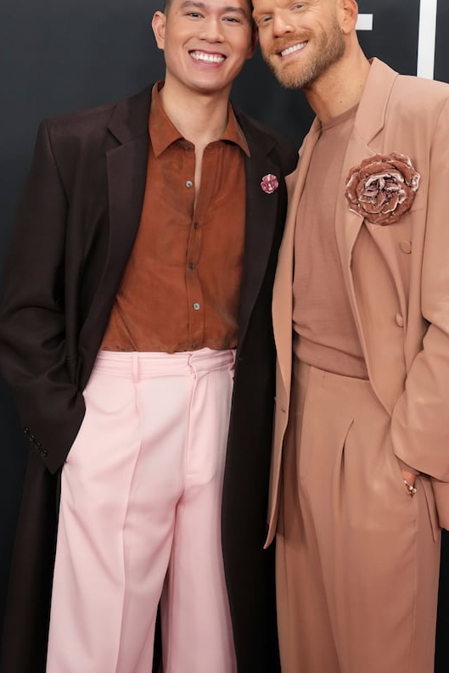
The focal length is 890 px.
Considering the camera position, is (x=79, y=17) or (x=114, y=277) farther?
(x=79, y=17)

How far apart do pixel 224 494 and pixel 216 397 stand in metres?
0.26

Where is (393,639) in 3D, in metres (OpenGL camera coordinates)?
(0.42, -0.75, -2.21)

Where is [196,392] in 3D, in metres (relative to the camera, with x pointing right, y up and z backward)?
(-0.08, -0.15, -2.41)

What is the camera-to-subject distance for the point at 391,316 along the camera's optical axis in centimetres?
219

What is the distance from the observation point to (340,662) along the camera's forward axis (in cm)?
233

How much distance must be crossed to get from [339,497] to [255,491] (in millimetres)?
298

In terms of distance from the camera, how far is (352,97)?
2369mm

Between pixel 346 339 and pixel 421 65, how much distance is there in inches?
40.0

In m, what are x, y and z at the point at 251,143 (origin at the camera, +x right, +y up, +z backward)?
(0.08, 0.55, -2.54)

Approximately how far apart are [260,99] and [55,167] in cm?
81

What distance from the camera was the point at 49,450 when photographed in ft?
7.87

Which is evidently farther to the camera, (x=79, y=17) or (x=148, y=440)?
(x=79, y=17)

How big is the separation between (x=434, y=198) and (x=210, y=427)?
34.0 inches

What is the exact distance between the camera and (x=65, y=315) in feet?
8.06

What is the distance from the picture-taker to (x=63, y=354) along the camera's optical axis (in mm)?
2439

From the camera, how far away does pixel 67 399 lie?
237cm

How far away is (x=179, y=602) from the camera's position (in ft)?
8.35

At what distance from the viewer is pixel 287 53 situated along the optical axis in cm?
234

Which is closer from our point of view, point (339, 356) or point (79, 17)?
point (339, 356)

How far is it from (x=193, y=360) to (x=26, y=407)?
467 millimetres
